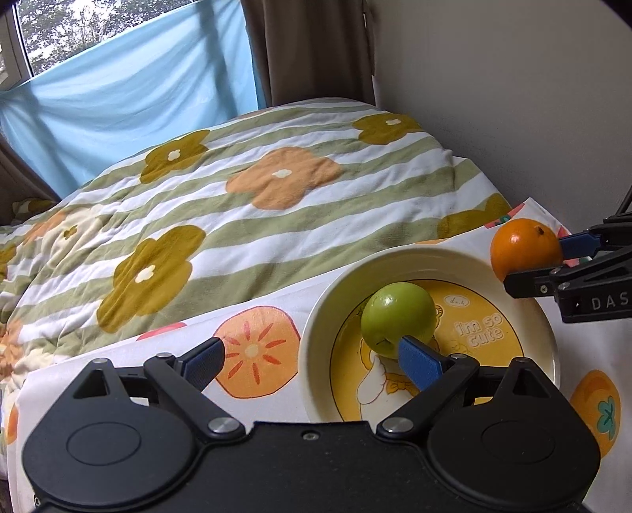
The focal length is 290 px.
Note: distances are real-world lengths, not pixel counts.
Distance from the point at (210, 269) to the point at (262, 193)?
25.0 cm
Roughly how far is the point at (397, 164) from the point at (503, 406) in the actual scene?
72.1 cm
The point at (365, 276) or the point at (281, 280), which one's closer?
The point at (365, 276)
camera to the point at (210, 269) distance pls
52.5 cm
Is the point at (463, 99) nearer to the point the photo was taken from than the point at (503, 406)?
No
How far does the point at (397, 164) lie from the point of view of this shot?
68.9 cm
The point at (262, 193) is how far from the camera?
67.8 cm
Estimate the distance that separates the point at (281, 280) and the point at (365, 276).
29.7 cm
